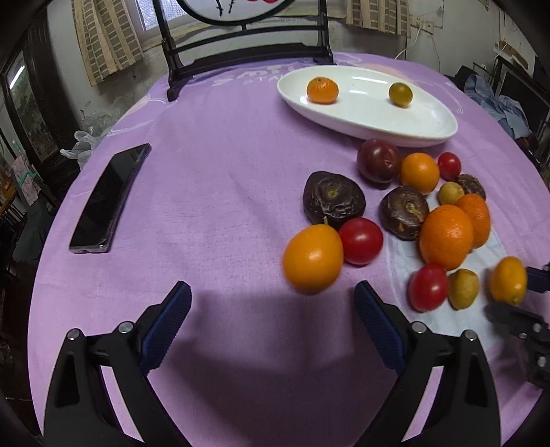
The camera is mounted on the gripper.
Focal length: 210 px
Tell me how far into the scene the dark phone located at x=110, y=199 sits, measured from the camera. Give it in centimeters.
Looking through the camera, the dark phone located at x=110, y=199 is about 18.5 cm away.
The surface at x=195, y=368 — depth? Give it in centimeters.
The surface at x=195, y=368 is at a depth of 10.3 cm.
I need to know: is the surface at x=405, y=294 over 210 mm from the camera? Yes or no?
No.
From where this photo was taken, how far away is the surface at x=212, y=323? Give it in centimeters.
The surface at x=212, y=323 is at a depth of 11.9 cm.
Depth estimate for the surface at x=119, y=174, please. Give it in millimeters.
Along the camera's viewing axis, the surface at x=119, y=174 is 208 mm out.
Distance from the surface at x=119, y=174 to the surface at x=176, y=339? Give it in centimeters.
The direct distance between the surface at x=176, y=339 and the surface at x=119, y=174 works out to 21.1 cm.
